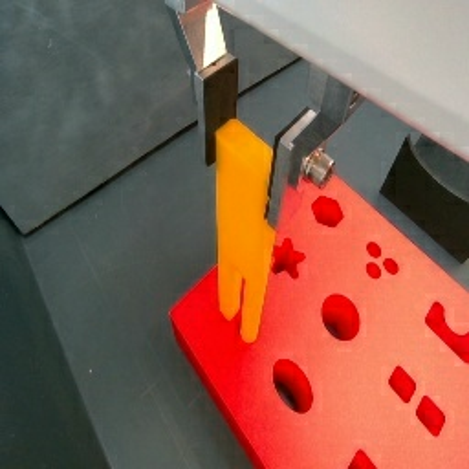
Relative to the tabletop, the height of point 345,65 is 258 mm.
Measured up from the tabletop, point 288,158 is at 216 mm.
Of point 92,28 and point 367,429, point 92,28 is higher.
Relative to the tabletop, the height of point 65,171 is 31 mm.
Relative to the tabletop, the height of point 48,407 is 50 mm.
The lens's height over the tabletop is 294 mm.
